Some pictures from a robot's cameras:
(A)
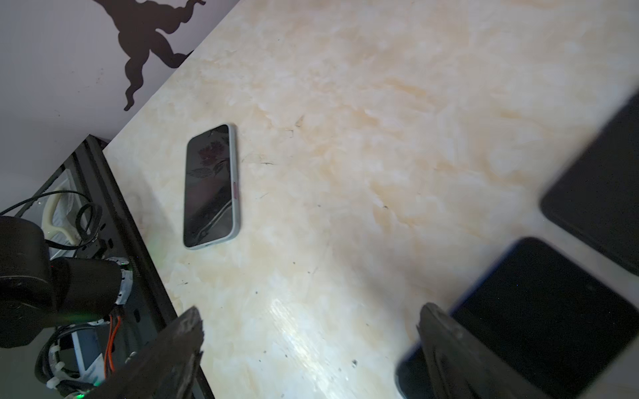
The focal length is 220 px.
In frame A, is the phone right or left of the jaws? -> left
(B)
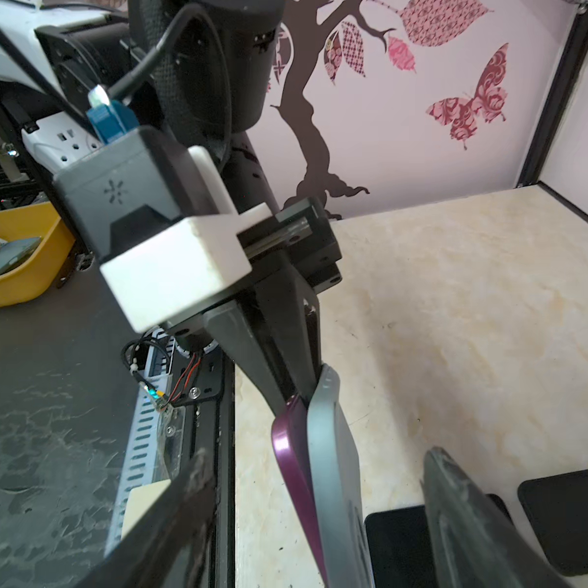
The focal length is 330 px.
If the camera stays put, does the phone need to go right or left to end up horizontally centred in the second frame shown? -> left
